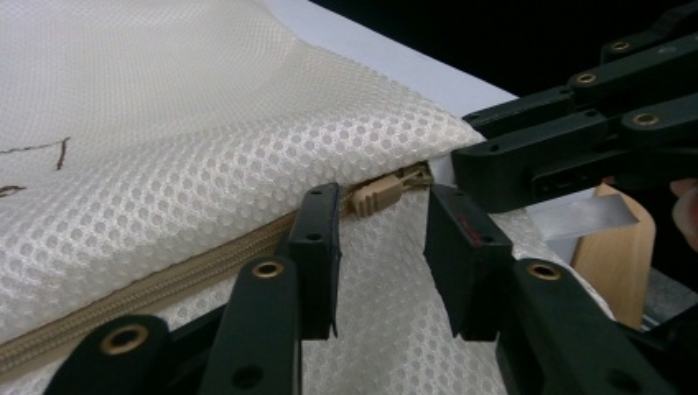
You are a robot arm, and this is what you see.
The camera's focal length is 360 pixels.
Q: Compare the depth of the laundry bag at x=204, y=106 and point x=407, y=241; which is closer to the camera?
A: The closer one is point x=407, y=241.
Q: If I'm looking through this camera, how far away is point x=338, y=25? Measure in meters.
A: 0.342 m or so.
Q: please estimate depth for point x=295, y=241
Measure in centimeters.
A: I'd estimate 7.1 cm.
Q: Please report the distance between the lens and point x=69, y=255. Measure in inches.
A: 3.7 in or so.
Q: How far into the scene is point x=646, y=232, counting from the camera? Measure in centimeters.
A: It's roughly 23.3 cm from the lens.
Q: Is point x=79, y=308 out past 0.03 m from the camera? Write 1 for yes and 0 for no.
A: 1
